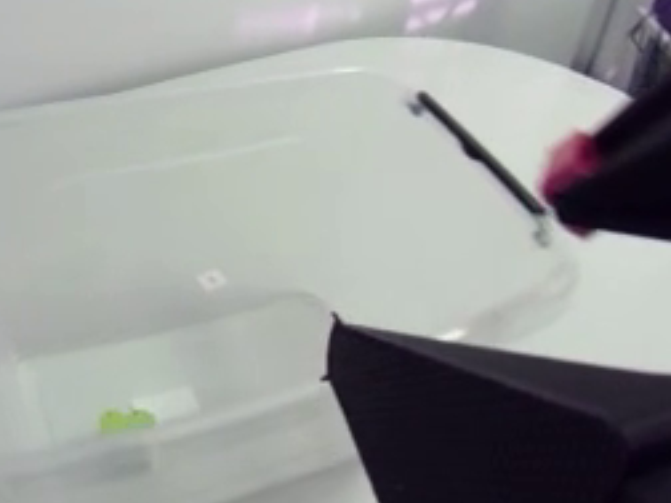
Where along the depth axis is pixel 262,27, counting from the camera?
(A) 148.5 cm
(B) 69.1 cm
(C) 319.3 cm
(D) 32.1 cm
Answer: B
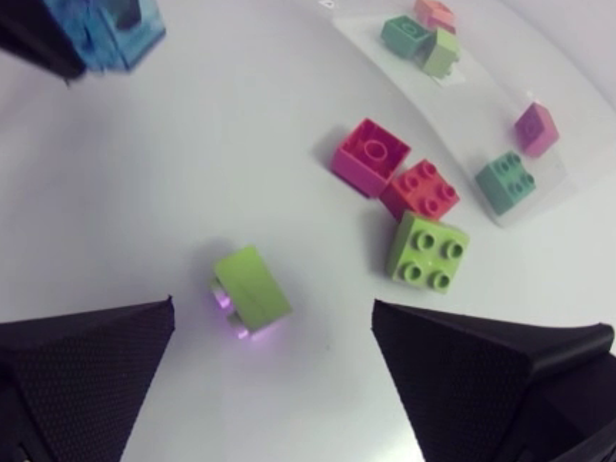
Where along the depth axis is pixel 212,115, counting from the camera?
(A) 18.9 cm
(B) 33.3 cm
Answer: A
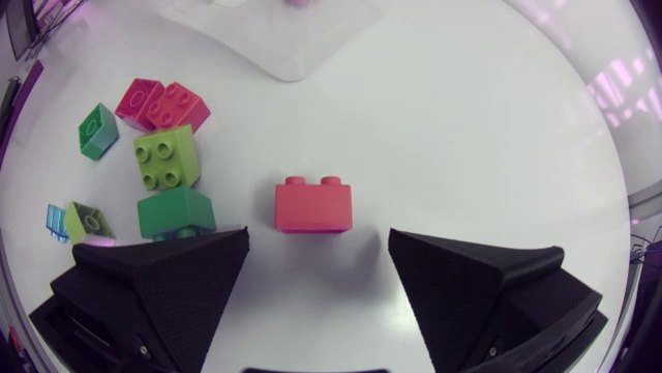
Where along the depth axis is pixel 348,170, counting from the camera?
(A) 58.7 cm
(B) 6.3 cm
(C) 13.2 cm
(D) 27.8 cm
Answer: C
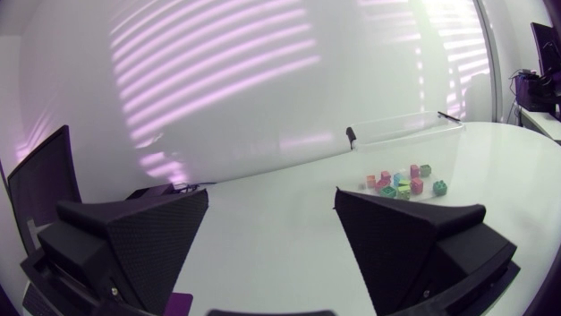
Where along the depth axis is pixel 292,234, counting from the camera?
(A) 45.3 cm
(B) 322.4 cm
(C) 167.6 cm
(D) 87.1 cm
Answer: A
